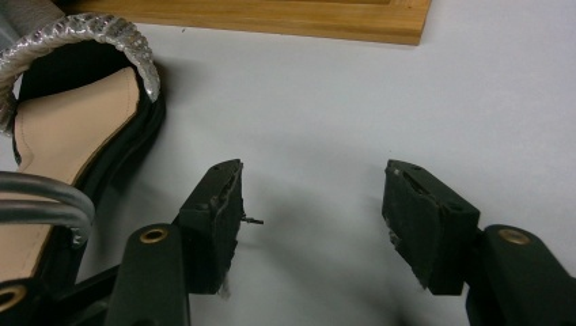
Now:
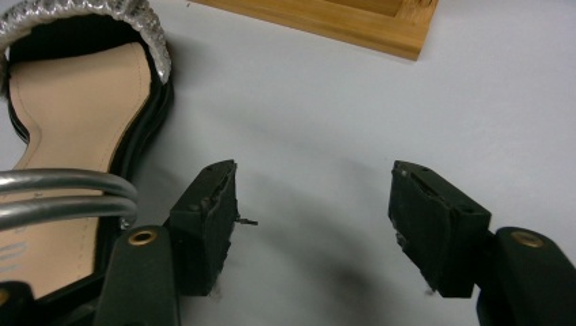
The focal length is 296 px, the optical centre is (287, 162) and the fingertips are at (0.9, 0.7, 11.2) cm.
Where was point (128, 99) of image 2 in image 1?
[114, 119]
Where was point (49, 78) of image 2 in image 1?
[50, 110]
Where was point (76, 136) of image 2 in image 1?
[59, 157]
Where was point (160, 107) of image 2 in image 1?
[148, 124]
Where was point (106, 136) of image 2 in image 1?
[83, 153]
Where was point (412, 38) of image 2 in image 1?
[410, 21]
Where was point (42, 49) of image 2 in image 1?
[48, 85]
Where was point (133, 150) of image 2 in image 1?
[109, 165]
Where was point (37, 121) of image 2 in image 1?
[32, 150]
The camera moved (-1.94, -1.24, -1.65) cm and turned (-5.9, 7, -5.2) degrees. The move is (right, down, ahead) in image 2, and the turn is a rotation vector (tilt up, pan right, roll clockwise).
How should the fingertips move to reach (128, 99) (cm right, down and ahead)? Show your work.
In image 1: (114, 119)
Lens distortion: small
With the camera's turn undone = (114, 119) rotated by (5.9, -7, 5.2) degrees = (63, 63)
Shift in x = 63 − 128 = -65 px
Pixels from centre = 63 − 287 = -224 px
Depth = (focal length × move right − pixels from centre × move ahead) ÷ shift = (296 × (-1.94) − (-224) × (-1.65)) ÷ (-65) = (-574.24 − 369.6) ÷ (-65) = -943.84 ÷ (-65) = 14.5 cm
Right of the camera = (x − centre x) × depth ÷ focal length = (128 − 287) × 14.5 ÷ 296 = -7.8 cm
Down from the camera = (y − centre y) × depth ÷ focal length = (99 − 162) × 14.5 ÷ 296 = -3.1 cm
From the fingertips = (right, down, depth) − fingertips = (-7.8, -3.1, 14.5) − (0.9, 0.7, 11.2) = (-8.7, -3.8, 3.3) cm
If I closed now, would that point be between the fingertips? no
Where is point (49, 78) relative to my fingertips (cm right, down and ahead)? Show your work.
In image 1: (50, 110)
Lens distortion: small
With the camera's turn undone = (50, 110) rotated by (5.9, -7, 5.2) degrees = (-17, 43)
Shift in x = -17 − 49 = -66 px
Pixels from centre = -17 − 287 = -304 px
Depth = (focal length × move right − pixels from centre × move ahead) ÷ shift = (296 × (-1.94) − (-304) × (-1.65)) ÷ (-66) = (-574.24 − 501.6) ÷ (-66) = -1075.84 ÷ (-66) = 16.3 cm
Right of the camera = (x − centre x) × depth ÷ focal length = (49 − 287) × 16.3 ÷ 296 = -13.1 cm
Down from the camera = (y − centre y) × depth ÷ focal length = (78 − 162) × 16.3 ÷ 296 = -4.6 cm
From the fingertips = (right, down, depth) − fingertips = (-13.1, -4.6, 16.3) − (0.9, 0.7, 11.2) = (-14.0, -5.3, 5.1) cm
If I closed now, would that point be between the fingertips? no
